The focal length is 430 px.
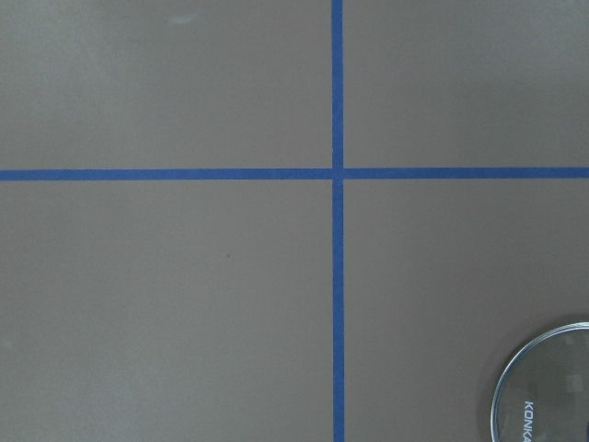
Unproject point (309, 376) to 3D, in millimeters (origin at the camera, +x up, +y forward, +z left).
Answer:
(-142, 396, -14)

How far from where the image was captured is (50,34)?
407mm

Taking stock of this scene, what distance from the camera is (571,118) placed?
38.9cm

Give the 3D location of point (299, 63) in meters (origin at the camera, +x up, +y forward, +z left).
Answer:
(0.148, 0.399, -0.005)

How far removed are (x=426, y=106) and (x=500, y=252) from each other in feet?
0.494

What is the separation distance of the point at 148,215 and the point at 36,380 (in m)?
0.191

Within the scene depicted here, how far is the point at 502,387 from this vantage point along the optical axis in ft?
1.255

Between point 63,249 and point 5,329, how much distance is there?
0.096 m

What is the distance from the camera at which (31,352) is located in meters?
0.405

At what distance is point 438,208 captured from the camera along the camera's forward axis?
39.3 centimetres

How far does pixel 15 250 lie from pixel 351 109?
34.6cm

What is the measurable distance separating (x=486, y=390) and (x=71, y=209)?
42.2cm

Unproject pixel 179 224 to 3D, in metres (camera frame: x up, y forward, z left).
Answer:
(-0.001, 0.401, 0.108)

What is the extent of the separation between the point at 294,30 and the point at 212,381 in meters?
0.337

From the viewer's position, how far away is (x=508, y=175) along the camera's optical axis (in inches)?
15.41

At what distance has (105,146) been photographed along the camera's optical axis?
1.326 ft

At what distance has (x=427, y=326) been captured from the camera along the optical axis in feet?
1.289

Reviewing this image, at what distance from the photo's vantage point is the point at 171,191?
1.318 feet
